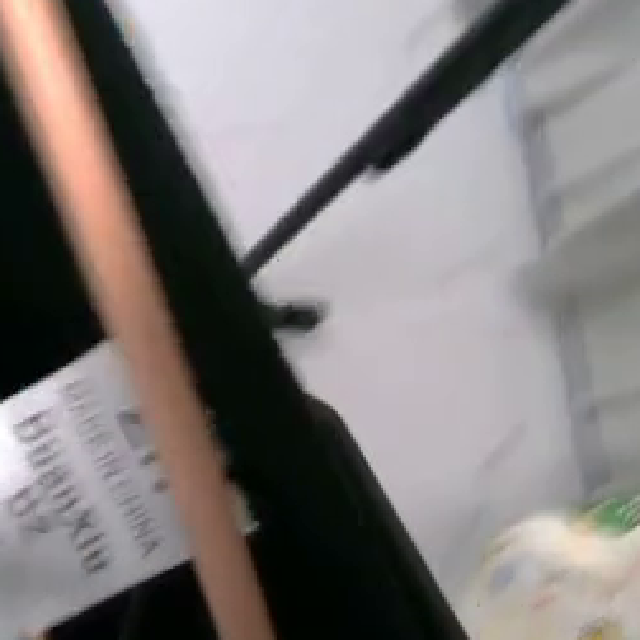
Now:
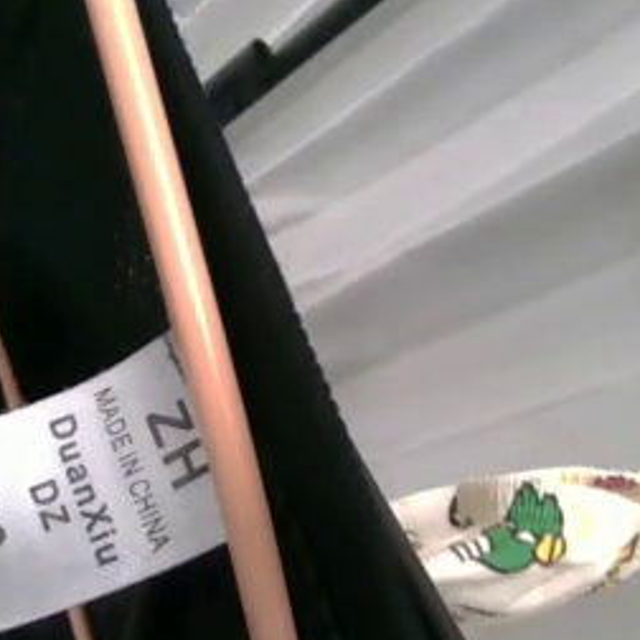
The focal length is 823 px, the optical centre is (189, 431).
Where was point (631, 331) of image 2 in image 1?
out of view
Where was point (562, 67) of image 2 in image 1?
out of view
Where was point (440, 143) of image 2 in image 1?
out of view
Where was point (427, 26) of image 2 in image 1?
out of view
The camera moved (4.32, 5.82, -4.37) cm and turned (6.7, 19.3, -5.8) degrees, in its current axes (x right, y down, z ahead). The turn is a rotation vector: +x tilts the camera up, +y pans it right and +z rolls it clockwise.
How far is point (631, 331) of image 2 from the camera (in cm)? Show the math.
Match in image 1: out of view, so can't triangulate
Depth by eye ≈ 107.3 cm
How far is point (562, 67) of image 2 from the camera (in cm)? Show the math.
Match in image 1: out of view, so can't triangulate
Depth by eye ≈ 118.2 cm
